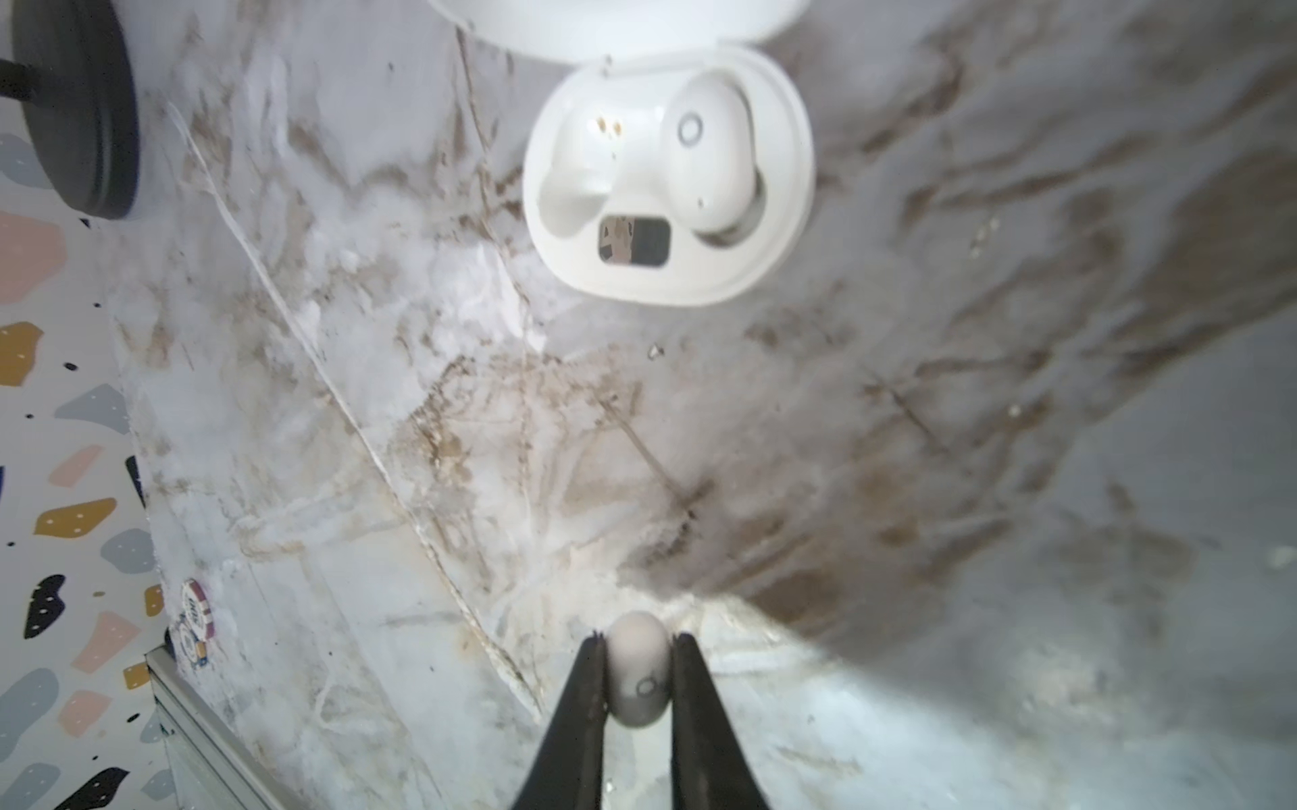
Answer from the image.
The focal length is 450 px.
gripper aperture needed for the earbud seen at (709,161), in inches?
about 0.6in
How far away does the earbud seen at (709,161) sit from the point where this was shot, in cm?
about 7.8cm
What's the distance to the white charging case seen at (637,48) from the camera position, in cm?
about 8.4cm
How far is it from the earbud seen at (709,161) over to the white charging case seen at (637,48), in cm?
about 2.6cm
